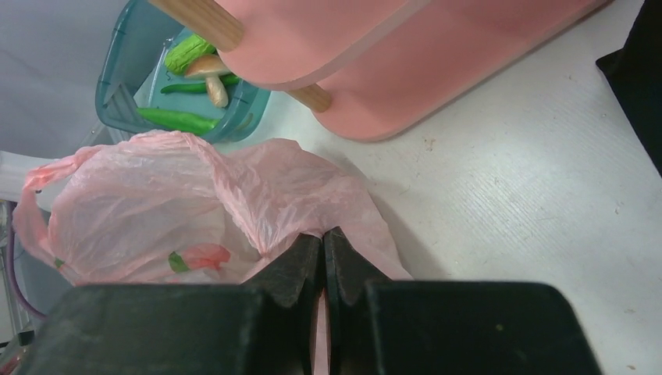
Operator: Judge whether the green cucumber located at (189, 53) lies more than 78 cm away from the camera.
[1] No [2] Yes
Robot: 1
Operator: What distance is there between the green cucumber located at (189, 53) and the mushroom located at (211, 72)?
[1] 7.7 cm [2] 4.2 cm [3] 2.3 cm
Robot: 1
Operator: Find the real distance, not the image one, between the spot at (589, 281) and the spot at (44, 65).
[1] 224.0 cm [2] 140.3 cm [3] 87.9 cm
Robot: 3
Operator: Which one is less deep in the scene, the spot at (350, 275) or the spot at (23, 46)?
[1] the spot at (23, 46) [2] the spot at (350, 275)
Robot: 2
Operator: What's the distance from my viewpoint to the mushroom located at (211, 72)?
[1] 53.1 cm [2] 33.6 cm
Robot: 1
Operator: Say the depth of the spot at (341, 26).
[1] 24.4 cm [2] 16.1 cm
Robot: 1
